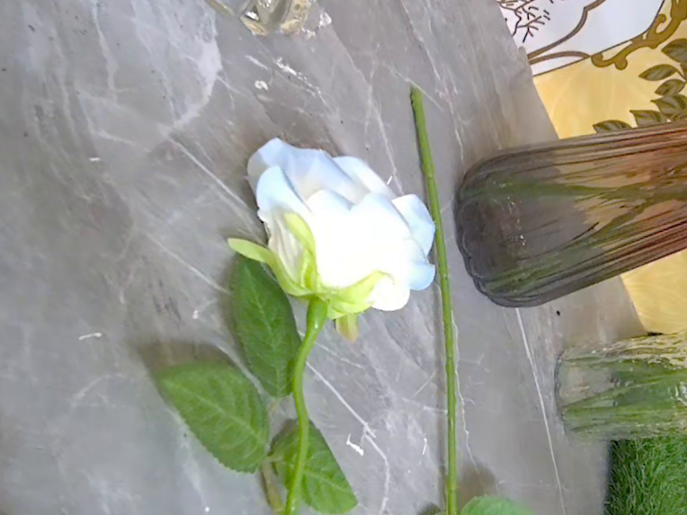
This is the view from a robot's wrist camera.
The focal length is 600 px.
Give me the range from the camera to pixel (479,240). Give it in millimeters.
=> 397mm
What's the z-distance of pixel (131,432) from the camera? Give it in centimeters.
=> 22.1cm
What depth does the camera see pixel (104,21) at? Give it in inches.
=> 9.9in
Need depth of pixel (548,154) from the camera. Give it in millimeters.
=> 379mm
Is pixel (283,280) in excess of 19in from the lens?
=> No
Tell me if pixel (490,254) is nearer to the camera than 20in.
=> Yes
